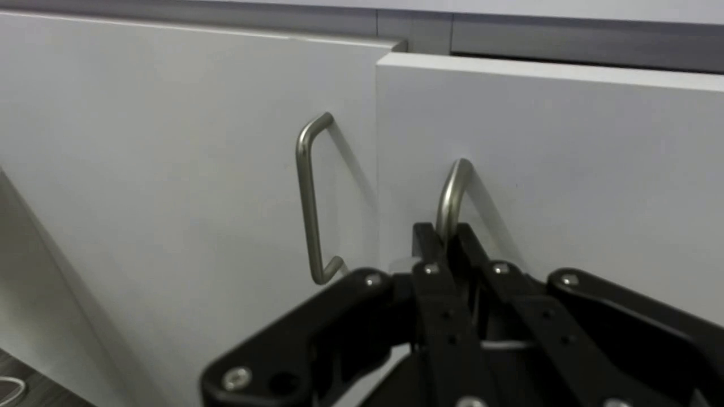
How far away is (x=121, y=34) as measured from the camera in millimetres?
270

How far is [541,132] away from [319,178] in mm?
140

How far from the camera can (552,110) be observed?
159mm

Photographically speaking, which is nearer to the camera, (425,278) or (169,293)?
(425,278)

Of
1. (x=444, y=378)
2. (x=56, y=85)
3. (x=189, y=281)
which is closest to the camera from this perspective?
(x=444, y=378)

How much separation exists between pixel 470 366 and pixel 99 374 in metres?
0.89

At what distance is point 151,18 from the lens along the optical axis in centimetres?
26.5

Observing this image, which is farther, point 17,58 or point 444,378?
point 17,58

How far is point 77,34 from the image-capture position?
0.29 metres

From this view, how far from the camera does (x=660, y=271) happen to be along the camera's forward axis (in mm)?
176

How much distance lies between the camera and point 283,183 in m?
0.28

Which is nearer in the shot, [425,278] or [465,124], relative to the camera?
[425,278]

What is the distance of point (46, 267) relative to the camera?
22.35 inches

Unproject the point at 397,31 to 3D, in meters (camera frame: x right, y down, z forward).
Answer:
(0.016, -0.083, 0.199)

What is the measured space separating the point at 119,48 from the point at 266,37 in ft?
0.41

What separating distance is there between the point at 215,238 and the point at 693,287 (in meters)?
0.32

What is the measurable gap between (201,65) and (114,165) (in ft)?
0.54

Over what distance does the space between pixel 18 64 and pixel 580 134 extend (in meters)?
0.42

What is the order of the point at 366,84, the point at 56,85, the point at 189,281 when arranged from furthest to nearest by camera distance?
the point at 189,281 > the point at 56,85 > the point at 366,84

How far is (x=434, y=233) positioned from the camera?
0.16 meters

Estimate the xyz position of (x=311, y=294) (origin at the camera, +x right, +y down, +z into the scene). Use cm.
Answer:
(-4.4, 7.3, 34.1)

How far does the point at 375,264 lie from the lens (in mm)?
285

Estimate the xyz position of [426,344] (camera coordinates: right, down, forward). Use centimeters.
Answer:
(1.3, 2.9, 8.7)
